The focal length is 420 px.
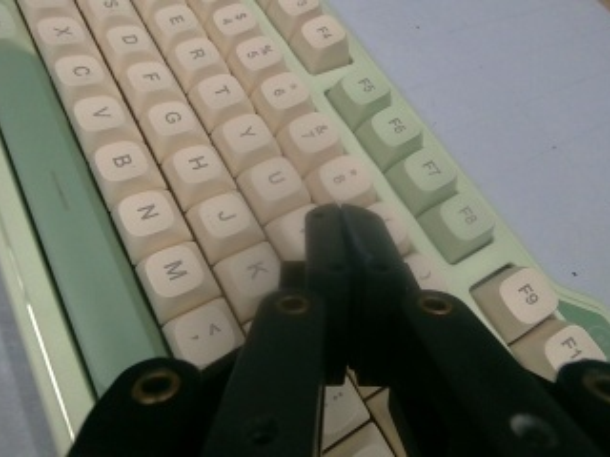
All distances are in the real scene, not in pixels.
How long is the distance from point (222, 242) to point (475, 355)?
7.3cm

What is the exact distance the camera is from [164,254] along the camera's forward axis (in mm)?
109

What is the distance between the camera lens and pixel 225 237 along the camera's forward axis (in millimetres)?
115

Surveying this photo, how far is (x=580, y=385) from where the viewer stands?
0.058 meters

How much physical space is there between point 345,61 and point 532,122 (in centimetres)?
12.0

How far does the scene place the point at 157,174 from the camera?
0.402ft

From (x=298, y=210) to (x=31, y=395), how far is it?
9.0 cm

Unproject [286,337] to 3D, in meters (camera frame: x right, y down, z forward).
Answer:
(-0.003, 0.017, 0.064)

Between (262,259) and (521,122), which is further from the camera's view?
(521,122)

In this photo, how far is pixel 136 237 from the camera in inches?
4.33

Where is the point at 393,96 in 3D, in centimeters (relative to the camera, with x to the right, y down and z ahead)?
(3.2, -4.8, 14.8)

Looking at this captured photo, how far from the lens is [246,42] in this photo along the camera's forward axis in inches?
5.78

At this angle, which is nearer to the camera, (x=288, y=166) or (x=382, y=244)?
(x=382, y=244)

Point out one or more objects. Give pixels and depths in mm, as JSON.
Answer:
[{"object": "keyboard", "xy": [140, 162], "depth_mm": 121}]

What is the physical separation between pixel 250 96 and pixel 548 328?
0.117 m

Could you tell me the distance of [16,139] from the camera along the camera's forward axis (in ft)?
0.388

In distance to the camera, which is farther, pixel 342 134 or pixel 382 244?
pixel 342 134

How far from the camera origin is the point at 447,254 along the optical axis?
0.418 ft
